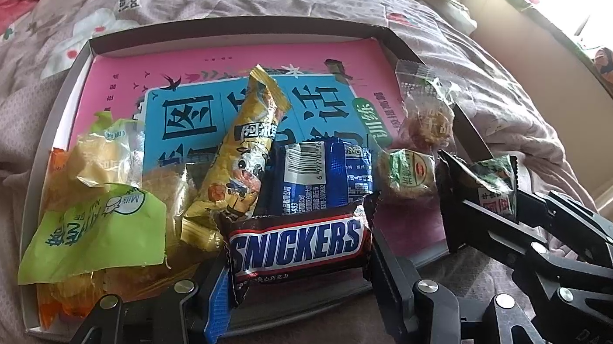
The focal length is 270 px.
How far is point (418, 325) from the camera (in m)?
0.063
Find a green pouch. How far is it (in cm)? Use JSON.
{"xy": [92, 233], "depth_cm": 7.3}
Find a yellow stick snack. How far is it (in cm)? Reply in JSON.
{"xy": [245, 154], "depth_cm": 12.7}
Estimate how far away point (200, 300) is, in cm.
7.0
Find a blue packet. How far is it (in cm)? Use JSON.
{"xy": [319, 180], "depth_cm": 13.4}
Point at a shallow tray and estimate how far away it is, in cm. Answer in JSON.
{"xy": [245, 24], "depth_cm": 21.4}
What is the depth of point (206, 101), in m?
0.180
